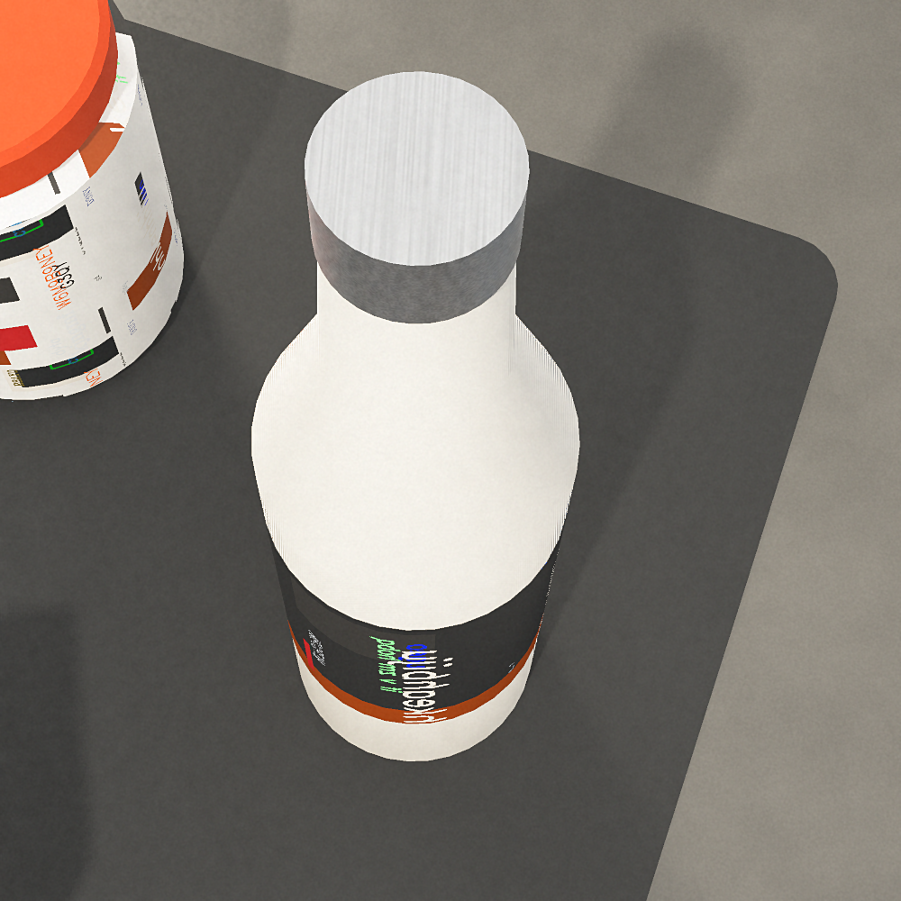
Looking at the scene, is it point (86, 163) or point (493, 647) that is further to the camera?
point (86, 163)

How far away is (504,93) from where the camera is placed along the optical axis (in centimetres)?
51.1

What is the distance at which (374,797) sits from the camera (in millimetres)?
432

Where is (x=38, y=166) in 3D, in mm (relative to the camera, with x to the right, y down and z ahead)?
(-89, -61, 376)

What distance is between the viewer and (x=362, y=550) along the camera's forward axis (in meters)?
0.301

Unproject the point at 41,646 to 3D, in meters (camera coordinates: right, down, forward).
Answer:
(-0.104, 0.050, 0.444)

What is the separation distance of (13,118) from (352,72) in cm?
16.1

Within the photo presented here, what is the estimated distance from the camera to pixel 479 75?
1.683 feet

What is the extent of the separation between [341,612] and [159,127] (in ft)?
0.730

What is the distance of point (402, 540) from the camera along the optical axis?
297 millimetres

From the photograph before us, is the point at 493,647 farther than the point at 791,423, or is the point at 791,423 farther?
the point at 791,423

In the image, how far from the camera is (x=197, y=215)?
0.493m

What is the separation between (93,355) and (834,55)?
23.6cm

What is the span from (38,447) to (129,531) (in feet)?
0.114

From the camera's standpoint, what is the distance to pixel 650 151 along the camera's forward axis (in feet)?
1.654

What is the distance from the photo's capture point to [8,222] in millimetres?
383

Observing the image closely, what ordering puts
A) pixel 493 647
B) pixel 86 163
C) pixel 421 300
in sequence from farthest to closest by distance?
1. pixel 86 163
2. pixel 493 647
3. pixel 421 300

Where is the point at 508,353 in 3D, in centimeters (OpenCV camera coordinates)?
(0.9, -1.5, 27.3)

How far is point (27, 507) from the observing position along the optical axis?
18.06 inches

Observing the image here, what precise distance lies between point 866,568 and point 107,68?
0.752 ft

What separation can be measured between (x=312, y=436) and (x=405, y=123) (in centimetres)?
7.1

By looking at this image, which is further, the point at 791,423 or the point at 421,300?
the point at 791,423

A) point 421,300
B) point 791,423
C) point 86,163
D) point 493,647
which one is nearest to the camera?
point 421,300
